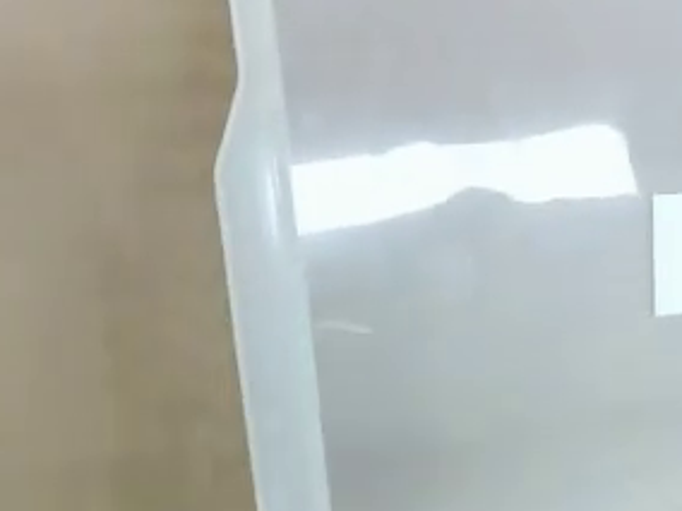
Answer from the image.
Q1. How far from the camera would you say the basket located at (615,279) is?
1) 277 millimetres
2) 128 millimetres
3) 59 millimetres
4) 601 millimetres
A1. 1)

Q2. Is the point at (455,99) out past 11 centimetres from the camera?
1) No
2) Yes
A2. 2)

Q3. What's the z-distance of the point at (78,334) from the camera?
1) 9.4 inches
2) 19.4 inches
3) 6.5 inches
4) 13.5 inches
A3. 1)

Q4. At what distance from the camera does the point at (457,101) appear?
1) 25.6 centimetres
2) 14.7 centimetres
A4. 1)

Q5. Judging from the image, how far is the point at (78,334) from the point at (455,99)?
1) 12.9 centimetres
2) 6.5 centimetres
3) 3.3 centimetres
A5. 1)

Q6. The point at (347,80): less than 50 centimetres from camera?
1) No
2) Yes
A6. 2)

